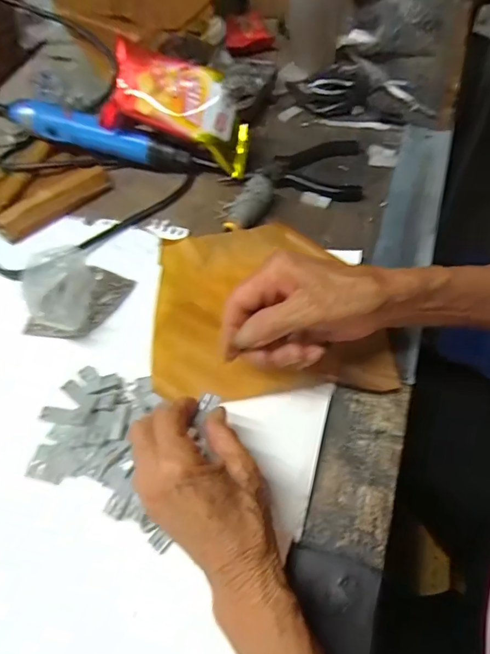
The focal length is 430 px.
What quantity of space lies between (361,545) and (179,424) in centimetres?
14.7

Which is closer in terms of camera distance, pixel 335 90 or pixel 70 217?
pixel 70 217

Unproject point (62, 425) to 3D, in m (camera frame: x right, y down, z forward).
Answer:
(-0.143, 0.080, 0.340)

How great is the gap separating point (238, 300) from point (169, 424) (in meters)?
0.097

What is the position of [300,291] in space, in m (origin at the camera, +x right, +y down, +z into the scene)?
(0.036, -0.021, 0.275)

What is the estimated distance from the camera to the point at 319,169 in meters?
0.496

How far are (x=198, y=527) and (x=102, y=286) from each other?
0.847 ft

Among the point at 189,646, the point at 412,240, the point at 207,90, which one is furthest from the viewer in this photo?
the point at 207,90

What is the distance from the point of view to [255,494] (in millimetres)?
230

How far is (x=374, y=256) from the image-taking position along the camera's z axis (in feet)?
1.389

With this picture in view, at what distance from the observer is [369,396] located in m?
0.331

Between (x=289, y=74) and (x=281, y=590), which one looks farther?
(x=289, y=74)

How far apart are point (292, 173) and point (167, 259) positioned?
18.4 cm

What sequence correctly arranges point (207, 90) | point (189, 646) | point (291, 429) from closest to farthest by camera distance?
point (189, 646), point (291, 429), point (207, 90)

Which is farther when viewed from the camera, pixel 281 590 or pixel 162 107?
pixel 162 107

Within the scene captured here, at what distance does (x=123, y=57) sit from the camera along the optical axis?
0.487 metres

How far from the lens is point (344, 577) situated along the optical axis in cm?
24.9

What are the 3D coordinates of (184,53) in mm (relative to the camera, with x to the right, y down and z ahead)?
(-70, -323, 570)

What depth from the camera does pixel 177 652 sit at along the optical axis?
0.797 ft

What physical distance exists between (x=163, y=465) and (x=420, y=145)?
465mm

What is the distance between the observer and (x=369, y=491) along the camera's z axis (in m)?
0.287

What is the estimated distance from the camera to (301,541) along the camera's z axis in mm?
270

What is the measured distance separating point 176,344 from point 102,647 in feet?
0.711
